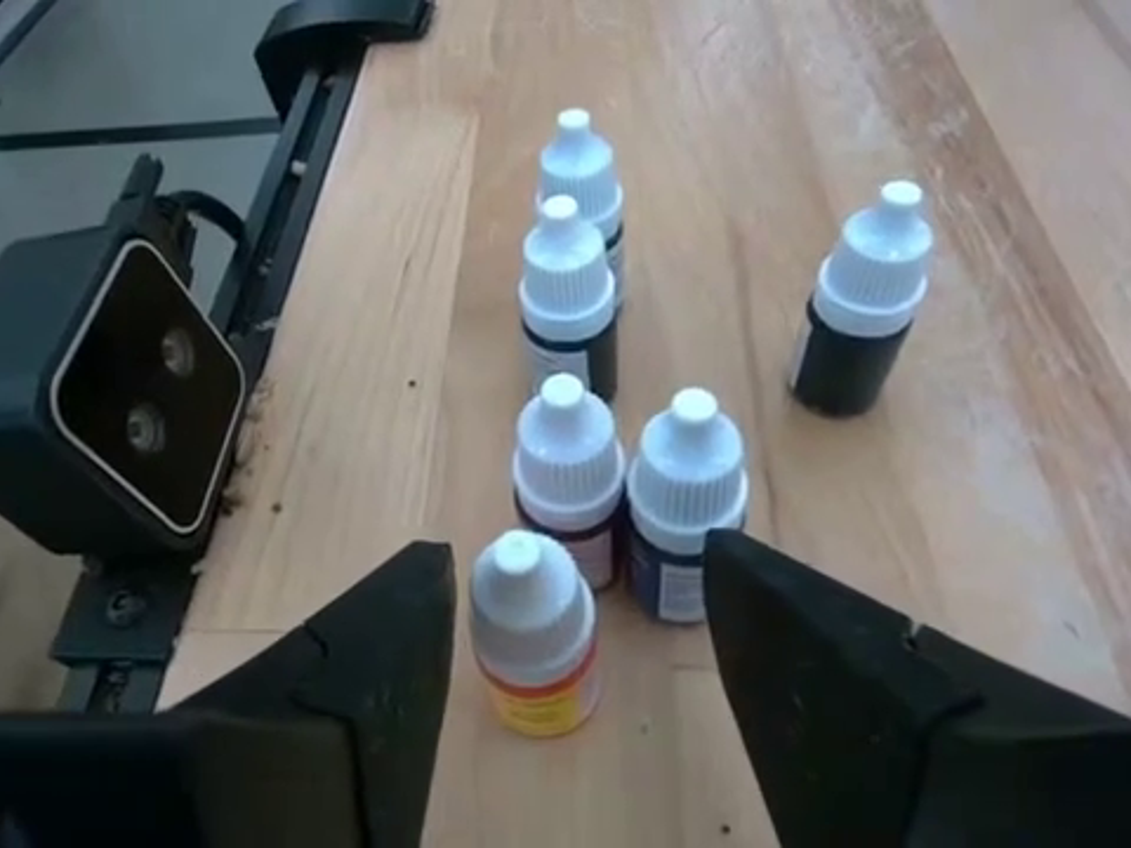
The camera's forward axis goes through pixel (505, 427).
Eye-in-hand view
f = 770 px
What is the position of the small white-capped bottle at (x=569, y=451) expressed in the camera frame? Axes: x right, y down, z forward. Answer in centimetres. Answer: (0.9, 0.3, 10.9)
